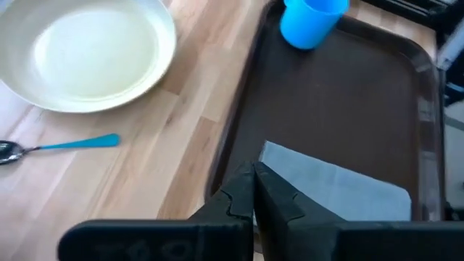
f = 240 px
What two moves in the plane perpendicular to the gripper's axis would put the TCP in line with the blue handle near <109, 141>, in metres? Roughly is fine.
0.19 metres left; 0.07 metres down
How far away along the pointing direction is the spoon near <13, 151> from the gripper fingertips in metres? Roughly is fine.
0.18 metres
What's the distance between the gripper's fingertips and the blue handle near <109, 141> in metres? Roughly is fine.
0.29 metres
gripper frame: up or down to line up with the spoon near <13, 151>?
down
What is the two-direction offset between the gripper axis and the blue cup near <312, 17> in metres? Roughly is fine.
0.11 metres right; 0.10 metres up
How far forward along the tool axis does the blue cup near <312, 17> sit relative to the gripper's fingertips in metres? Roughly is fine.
0.31 metres
